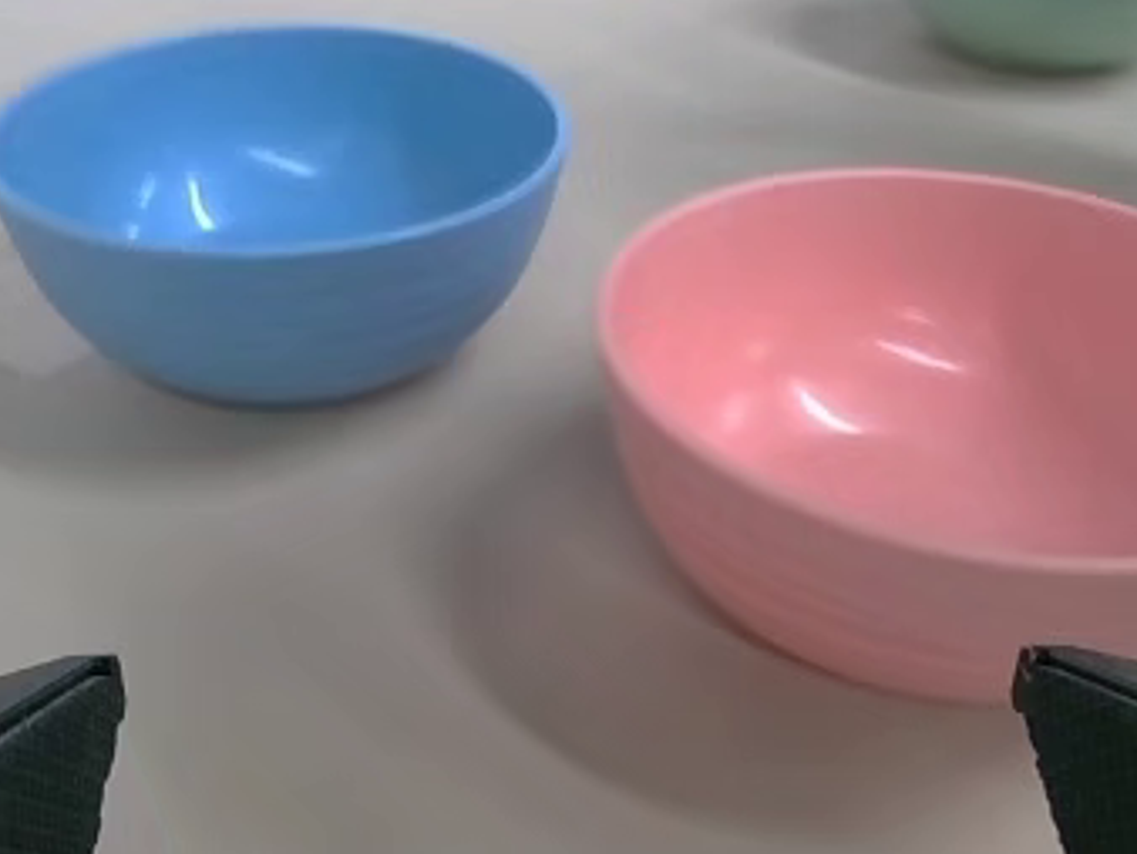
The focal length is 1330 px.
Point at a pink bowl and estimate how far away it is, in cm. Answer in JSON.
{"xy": [946, 421], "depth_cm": 27.9}
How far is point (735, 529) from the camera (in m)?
0.211
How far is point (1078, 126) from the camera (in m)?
0.438
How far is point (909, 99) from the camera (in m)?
0.456
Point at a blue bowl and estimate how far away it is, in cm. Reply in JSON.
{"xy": [274, 213], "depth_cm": 35.2}
